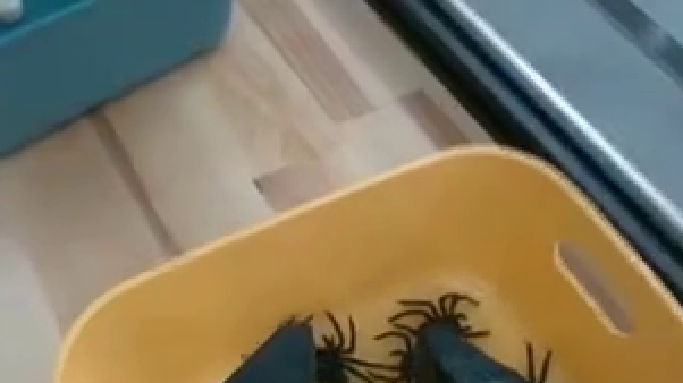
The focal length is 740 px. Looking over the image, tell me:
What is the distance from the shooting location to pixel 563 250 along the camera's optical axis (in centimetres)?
23.3

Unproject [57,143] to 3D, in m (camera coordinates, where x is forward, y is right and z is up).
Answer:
(0.290, -0.113, 0.019)

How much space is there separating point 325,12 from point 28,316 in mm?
190

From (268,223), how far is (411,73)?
0.15m

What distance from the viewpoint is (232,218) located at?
0.904 feet

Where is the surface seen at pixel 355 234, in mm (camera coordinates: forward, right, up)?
(225, 4, -13)

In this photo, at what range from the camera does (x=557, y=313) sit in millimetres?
236

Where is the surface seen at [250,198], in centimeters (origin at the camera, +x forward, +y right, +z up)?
(28.2, -3.5, -0.3)

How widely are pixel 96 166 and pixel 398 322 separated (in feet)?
0.43

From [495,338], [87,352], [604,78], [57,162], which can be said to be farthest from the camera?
[604,78]

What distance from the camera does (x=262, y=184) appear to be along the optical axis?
28.6cm

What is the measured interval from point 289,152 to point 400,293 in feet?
0.26

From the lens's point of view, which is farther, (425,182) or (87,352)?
(425,182)

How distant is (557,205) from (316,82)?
0.439ft

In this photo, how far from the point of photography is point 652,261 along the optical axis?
0.844ft

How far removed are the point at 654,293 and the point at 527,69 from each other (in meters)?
0.13

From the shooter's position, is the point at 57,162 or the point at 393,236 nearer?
the point at 393,236

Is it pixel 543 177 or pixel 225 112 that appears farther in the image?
pixel 225 112

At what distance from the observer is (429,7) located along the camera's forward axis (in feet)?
1.09

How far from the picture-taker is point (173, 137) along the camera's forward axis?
0.30 meters

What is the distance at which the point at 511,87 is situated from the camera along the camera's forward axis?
0.997 feet

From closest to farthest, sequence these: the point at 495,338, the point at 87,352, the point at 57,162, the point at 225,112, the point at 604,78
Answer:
the point at 87,352, the point at 495,338, the point at 57,162, the point at 225,112, the point at 604,78

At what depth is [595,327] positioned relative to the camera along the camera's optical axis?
0.22 meters
